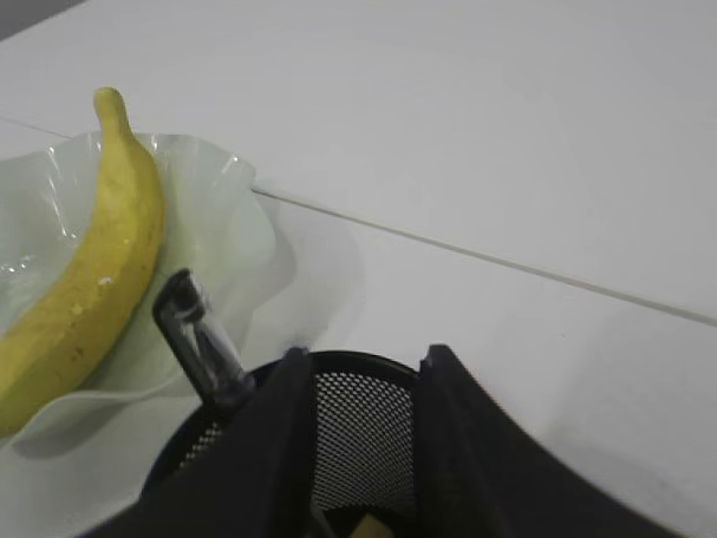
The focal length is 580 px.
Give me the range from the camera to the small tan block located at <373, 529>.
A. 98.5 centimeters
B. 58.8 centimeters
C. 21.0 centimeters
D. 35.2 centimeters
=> C.
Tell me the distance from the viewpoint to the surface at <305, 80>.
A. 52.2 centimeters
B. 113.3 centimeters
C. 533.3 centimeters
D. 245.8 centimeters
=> A.
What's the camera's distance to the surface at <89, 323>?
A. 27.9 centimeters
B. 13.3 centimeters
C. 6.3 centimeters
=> A.
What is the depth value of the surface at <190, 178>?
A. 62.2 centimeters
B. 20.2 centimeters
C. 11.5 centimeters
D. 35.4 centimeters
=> D.
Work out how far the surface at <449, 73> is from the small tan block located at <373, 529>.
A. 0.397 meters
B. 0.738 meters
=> A.
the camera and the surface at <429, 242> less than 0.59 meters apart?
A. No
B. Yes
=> B.
